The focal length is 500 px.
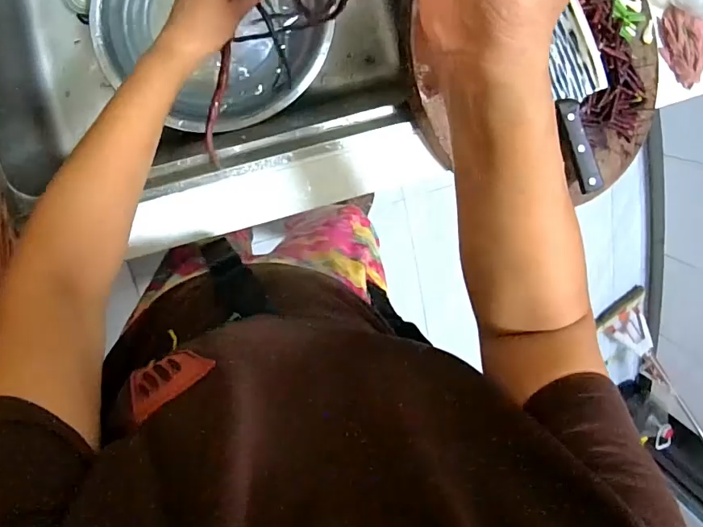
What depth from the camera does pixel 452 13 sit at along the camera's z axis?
0.643 feet

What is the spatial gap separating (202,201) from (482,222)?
1.071 feet

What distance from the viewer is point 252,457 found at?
10.26 inches

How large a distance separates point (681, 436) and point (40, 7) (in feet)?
7.639

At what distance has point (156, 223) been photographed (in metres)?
0.500

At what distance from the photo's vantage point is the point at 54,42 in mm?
569

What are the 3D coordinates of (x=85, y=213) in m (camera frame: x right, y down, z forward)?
(-0.186, -0.031, 0.310)

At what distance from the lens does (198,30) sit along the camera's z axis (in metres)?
0.370

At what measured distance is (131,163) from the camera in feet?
1.143

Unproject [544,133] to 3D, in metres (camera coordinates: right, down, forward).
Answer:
(0.099, -0.062, 0.232)

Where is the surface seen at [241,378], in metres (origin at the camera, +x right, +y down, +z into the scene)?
(-0.070, 0.076, 0.313)

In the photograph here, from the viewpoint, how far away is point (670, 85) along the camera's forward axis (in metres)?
0.626

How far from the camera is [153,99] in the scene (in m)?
0.362

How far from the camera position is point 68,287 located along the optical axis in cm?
29.2

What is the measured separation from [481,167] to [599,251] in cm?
170.2
